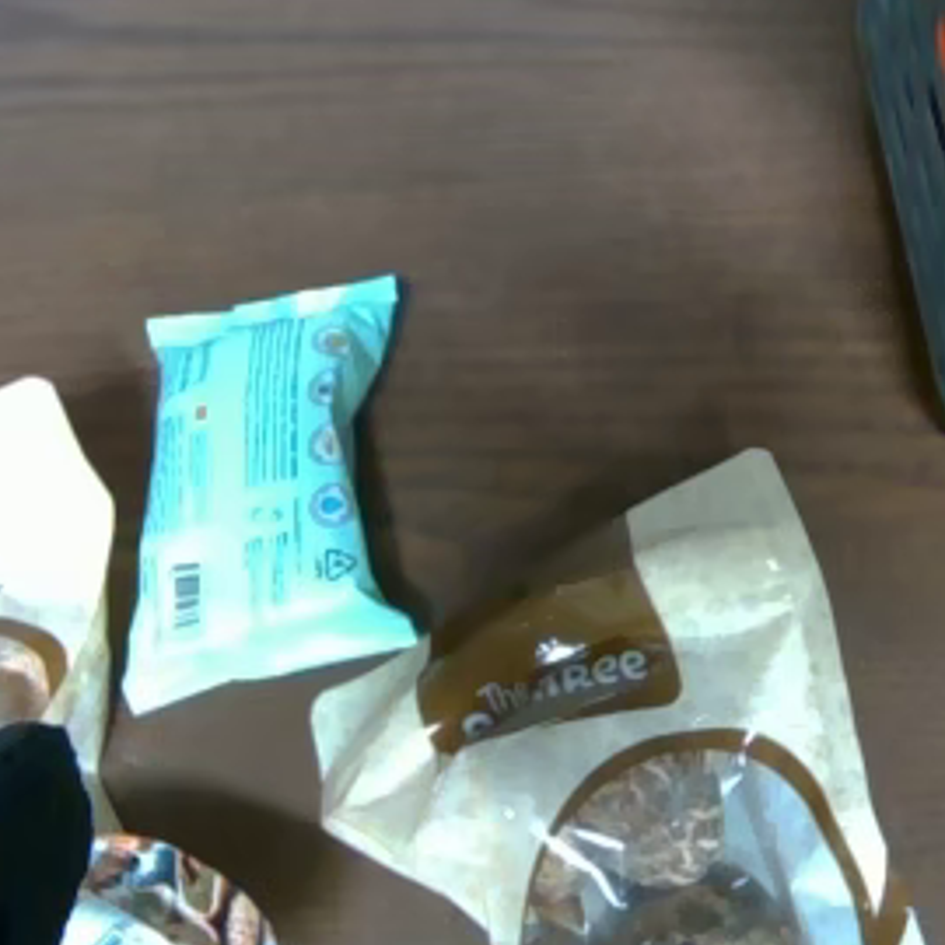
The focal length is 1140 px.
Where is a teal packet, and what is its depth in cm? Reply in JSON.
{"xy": [257, 593], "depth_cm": 32.3}
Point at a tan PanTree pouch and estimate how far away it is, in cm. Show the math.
Pixel: (593, 757)
Edge pixels: (379, 860), (852, 730)
Size in pixels = √((852 - 379)² + (860 - 730)²) = 491 px
Actual size ≈ 12.6 cm
Depth = focal length × actual size / size in pixels = 1140 × 12.6 / 491 = 29.3 cm
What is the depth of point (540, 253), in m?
0.406
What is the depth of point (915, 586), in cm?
34.6
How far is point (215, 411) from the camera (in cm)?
35.2
